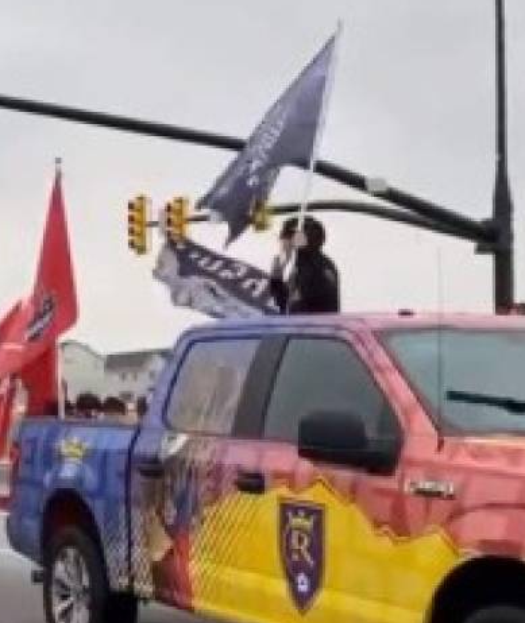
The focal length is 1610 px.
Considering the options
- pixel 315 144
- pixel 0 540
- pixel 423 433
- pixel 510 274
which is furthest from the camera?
pixel 510 274

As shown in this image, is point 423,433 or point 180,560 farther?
point 180,560

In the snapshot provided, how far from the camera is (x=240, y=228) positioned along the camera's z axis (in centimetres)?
1261

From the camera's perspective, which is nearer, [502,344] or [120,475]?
[502,344]

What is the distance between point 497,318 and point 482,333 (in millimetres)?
253

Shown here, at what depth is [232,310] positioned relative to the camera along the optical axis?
13857mm

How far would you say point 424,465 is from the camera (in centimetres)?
602

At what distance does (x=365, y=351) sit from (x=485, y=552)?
1.32 m

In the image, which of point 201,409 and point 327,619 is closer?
point 327,619

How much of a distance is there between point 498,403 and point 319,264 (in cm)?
317

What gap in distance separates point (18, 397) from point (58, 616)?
778 cm

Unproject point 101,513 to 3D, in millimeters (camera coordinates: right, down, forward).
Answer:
(-840, 1055, 8437)

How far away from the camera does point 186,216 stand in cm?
2779

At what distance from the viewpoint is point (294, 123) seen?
12.3 metres

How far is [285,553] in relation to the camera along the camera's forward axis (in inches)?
266

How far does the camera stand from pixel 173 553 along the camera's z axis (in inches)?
303

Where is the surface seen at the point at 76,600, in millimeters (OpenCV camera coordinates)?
(-1021, 1586, 8855)

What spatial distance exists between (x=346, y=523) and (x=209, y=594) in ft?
4.00

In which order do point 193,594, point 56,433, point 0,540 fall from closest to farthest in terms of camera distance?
point 193,594 → point 56,433 → point 0,540

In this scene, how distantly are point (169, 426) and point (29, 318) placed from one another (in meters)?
5.02

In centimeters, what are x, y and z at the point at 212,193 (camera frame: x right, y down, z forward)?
(-41, -96, 1307)

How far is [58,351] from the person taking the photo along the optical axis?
12.4 meters

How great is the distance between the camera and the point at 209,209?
13.0m
